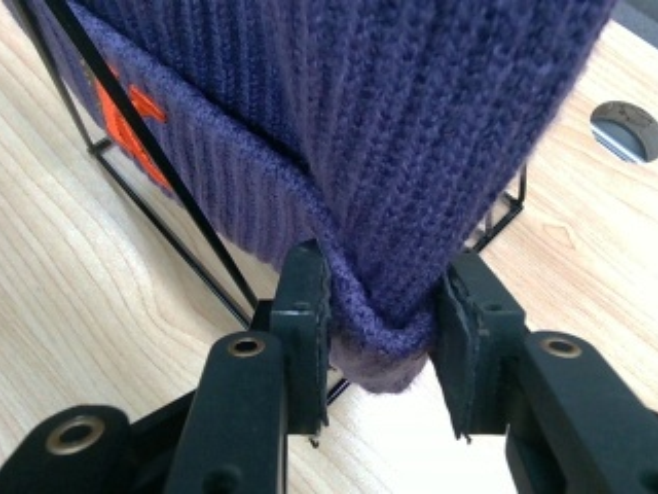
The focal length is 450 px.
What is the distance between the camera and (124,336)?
21.3 centimetres

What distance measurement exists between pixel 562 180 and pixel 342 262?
22.9cm

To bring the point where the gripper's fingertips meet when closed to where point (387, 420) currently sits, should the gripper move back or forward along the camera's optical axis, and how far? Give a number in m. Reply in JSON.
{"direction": "forward", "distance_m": 0.091}

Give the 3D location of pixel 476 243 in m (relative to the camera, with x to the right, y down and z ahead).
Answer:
(0.080, -0.002, 0.240)

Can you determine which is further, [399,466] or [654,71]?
[654,71]

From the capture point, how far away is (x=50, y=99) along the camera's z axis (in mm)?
268

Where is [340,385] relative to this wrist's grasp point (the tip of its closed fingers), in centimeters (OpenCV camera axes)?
(-0.6, 5.6, 9.4)

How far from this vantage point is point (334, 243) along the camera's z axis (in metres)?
0.084

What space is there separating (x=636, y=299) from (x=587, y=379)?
0.721 feet

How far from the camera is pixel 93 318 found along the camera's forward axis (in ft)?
0.710

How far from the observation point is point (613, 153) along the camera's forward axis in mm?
272

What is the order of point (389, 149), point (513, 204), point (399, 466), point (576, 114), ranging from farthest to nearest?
point (576, 114)
point (513, 204)
point (399, 466)
point (389, 149)

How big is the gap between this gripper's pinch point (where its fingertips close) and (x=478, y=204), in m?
0.051

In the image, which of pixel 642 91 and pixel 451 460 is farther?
pixel 642 91

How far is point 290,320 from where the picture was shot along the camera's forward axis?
0.224ft

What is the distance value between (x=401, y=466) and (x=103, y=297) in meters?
0.162

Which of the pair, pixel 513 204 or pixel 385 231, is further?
pixel 513 204

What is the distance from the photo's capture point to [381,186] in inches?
2.63

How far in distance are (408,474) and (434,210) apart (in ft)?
0.549

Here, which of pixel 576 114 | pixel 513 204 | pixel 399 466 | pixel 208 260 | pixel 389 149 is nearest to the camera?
pixel 389 149

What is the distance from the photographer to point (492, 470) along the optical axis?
0.196 meters

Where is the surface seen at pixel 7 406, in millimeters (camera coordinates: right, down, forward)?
(-142, 71, 199)

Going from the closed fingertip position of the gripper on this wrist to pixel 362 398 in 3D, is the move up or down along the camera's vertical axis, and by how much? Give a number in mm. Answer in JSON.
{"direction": "down", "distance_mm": 62}

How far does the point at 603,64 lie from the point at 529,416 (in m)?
0.325

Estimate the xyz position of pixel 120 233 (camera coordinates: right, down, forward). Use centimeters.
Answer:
(-10.9, -0.7, 23.5)

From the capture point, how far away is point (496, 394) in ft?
0.225
